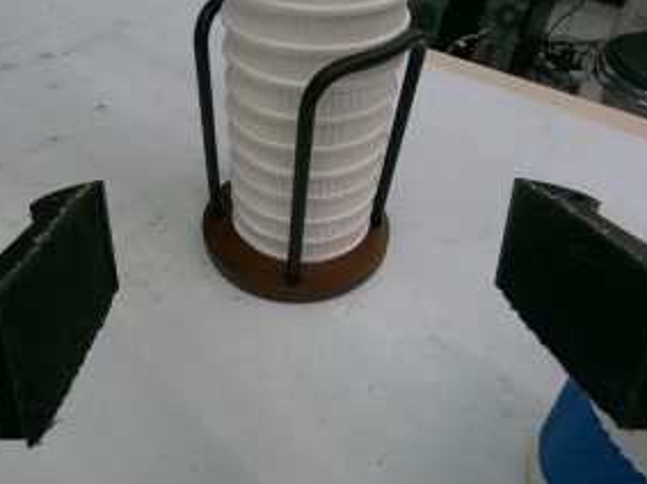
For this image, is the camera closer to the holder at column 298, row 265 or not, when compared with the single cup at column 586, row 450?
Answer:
no
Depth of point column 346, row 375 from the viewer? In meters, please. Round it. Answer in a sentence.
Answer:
From the viewpoint of this photo, point column 346, row 375 is 0.23 m away.
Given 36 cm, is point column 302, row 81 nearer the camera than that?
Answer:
yes
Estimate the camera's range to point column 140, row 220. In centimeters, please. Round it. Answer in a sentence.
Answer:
Point column 140, row 220 lies at roughly 29 cm from the camera.
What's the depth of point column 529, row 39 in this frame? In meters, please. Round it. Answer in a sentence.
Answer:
The distance between the lens and point column 529, row 39 is 1.72 m.
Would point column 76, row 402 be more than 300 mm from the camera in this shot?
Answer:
no
